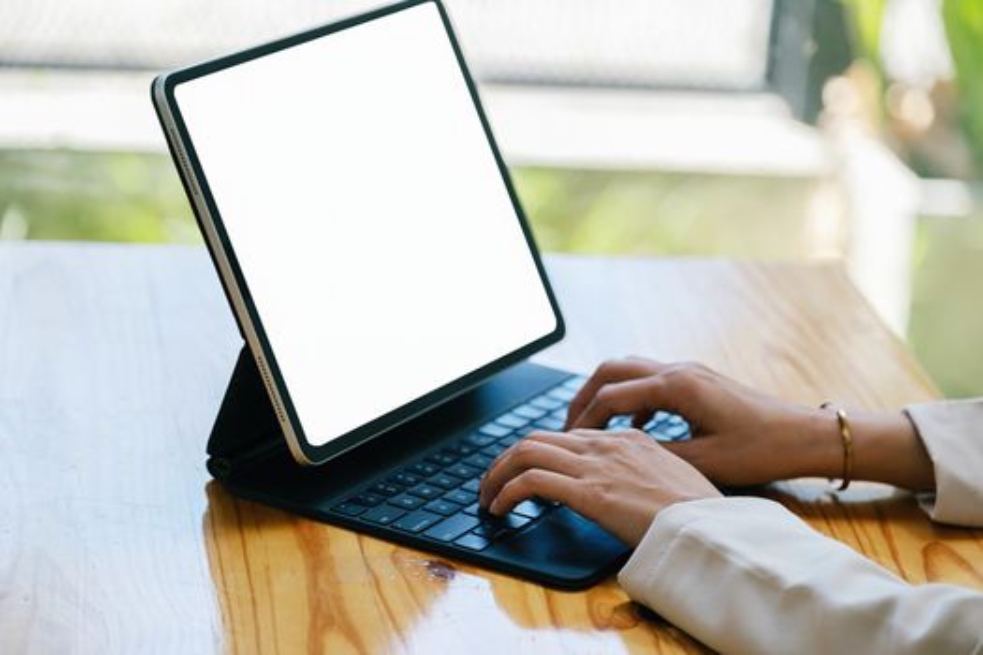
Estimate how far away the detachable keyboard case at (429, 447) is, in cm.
110.1
